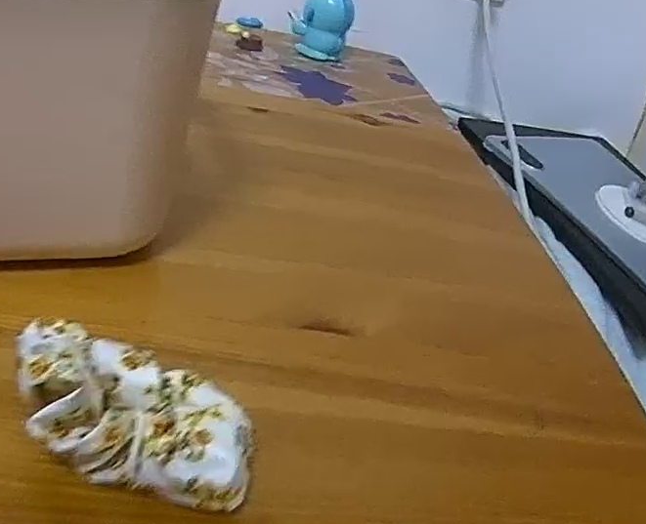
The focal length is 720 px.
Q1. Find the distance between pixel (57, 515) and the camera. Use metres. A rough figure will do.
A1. 0.19

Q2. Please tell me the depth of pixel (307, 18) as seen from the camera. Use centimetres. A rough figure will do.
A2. 63

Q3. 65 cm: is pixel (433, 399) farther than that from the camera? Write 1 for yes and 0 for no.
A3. 0

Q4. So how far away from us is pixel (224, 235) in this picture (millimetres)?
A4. 345

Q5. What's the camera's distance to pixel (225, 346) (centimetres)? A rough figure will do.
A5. 28

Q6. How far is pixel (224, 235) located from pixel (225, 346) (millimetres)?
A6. 82

